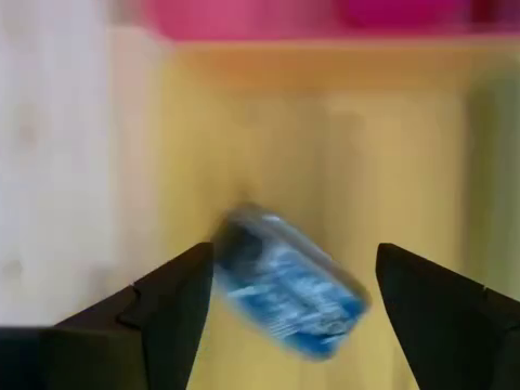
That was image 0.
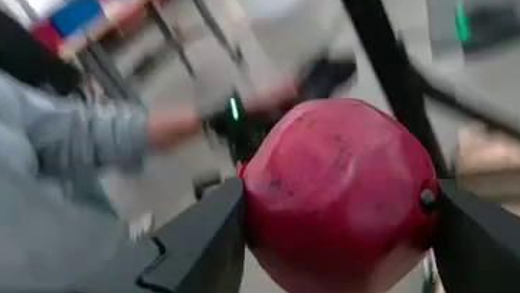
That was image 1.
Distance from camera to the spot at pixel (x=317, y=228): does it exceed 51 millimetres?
yes

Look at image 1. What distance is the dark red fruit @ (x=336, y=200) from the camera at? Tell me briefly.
About 93 millimetres.

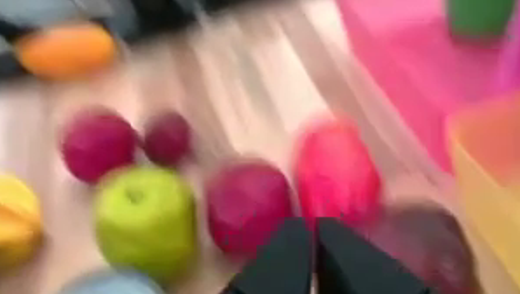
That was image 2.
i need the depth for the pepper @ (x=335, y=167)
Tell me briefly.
Looks like 378 millimetres.

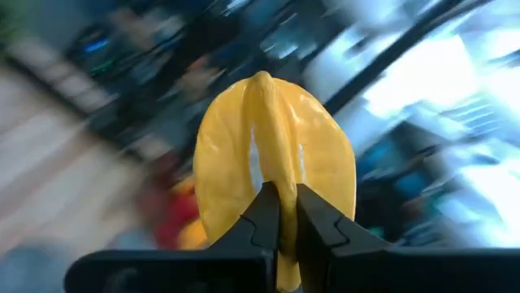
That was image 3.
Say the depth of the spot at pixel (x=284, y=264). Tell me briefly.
About 96 millimetres.

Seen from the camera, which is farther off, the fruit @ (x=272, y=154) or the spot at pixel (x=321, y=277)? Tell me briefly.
The more distant is the fruit @ (x=272, y=154).

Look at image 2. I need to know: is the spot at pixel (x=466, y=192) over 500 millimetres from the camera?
no

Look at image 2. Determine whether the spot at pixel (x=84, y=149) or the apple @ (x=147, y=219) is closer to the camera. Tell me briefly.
The apple @ (x=147, y=219), by the look of it.

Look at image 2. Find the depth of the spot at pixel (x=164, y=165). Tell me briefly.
Approximately 504 millimetres.

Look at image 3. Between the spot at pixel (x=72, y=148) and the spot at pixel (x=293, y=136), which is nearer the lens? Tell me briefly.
The spot at pixel (x=293, y=136) is nearer.

